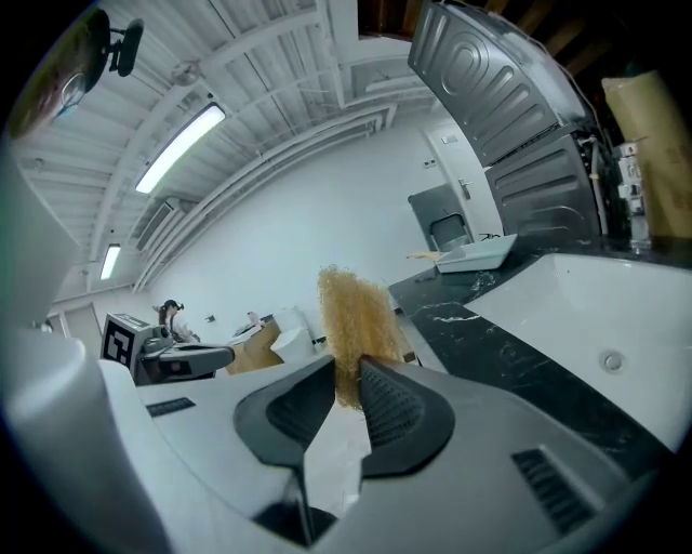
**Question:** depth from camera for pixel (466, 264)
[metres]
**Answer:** approximately 0.359m

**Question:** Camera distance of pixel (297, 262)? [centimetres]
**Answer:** approximately 222.8cm

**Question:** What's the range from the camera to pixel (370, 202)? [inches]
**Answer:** approximately 81.0in

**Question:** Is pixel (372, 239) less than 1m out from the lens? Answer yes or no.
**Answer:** no

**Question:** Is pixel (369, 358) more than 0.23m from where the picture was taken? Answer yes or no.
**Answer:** no

